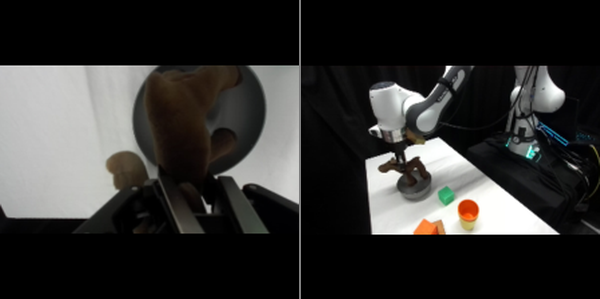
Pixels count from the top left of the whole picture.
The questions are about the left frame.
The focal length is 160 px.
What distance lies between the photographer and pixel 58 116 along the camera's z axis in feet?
0.991

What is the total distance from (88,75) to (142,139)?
0.144 meters

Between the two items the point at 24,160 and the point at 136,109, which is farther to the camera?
the point at 24,160

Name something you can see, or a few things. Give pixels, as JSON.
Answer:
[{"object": "deer", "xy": [179, 123]}]

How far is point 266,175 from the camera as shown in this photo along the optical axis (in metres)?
0.294

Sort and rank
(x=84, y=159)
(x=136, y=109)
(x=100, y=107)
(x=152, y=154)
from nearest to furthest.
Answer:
(x=136, y=109) → (x=152, y=154) → (x=100, y=107) → (x=84, y=159)

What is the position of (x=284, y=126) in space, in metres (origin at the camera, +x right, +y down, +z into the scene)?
(0.217, -0.041, 0.260)

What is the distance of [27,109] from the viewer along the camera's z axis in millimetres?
305

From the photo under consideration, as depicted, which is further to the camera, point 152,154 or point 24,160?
point 24,160

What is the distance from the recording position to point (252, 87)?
0.667 ft

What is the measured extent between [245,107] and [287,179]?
0.565 feet

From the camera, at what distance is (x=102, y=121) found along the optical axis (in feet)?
0.968

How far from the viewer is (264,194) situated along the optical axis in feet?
0.325

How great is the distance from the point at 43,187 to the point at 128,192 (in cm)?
35.5

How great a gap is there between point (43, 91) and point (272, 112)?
0.389 meters

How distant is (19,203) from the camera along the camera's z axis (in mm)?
395

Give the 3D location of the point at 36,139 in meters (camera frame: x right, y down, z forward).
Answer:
(-0.228, -0.024, 0.325)

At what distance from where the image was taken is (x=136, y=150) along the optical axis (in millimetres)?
308
